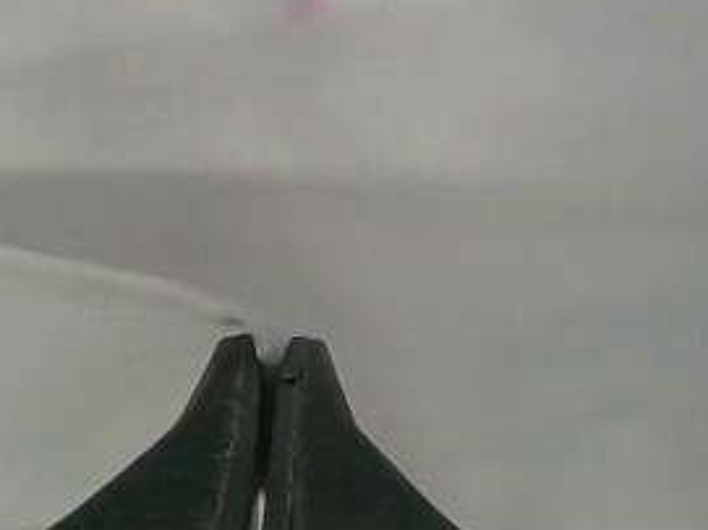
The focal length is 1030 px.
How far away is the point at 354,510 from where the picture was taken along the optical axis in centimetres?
8.6

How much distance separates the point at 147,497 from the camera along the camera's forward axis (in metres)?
0.089

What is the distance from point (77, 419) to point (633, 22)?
154mm

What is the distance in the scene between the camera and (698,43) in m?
0.227

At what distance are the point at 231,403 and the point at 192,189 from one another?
122mm

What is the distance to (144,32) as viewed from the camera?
224mm

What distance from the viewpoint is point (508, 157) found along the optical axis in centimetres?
23.0

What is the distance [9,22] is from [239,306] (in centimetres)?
8.2

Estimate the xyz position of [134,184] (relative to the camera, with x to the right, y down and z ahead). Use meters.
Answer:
(-0.049, -0.018, 0.229)

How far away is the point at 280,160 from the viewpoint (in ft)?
0.752

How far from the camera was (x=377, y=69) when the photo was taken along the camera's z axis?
0.227 metres

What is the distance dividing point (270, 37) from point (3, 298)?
0.085 meters

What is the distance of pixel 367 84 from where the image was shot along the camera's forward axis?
0.745 ft

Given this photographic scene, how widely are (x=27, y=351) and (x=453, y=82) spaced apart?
0.375ft

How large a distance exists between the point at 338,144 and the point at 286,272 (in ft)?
0.102

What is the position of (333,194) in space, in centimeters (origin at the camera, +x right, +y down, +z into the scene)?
(-0.5, -1.6, 23.1)

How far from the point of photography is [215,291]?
0.763ft

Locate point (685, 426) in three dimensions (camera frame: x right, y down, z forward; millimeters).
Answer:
(76, 37, 241)
